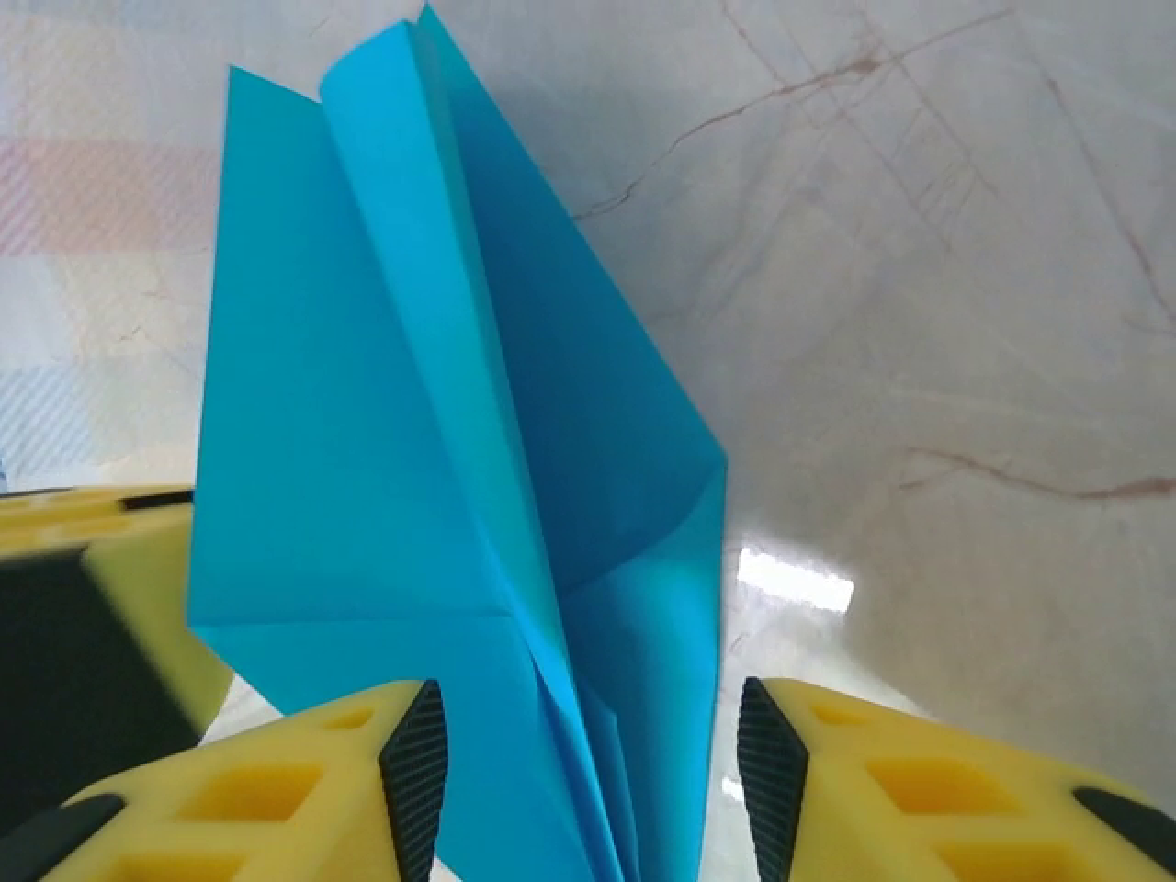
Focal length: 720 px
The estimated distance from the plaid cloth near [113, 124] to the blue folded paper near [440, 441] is 0.199 m.
